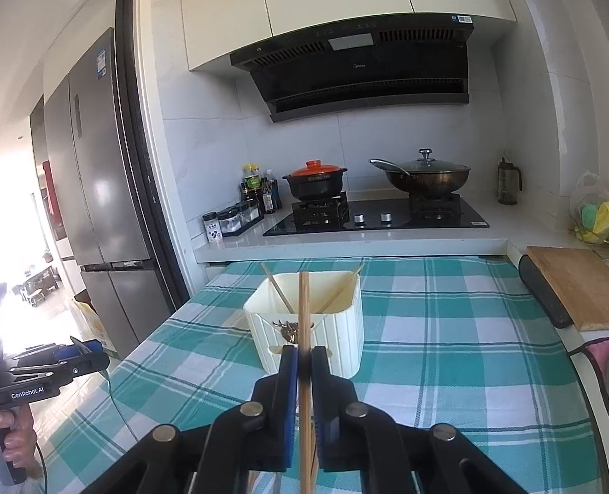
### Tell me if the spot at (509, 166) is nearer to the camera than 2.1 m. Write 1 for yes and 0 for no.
1

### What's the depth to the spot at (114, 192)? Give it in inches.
Approx. 37.3 in

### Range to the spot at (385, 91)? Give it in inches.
Approx. 40.3 in

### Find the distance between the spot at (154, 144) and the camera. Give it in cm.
Approx. 80.5 cm

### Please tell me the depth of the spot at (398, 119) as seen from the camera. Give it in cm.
Approx. 112.7 cm

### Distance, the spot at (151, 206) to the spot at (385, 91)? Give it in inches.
Approx. 39.8 in

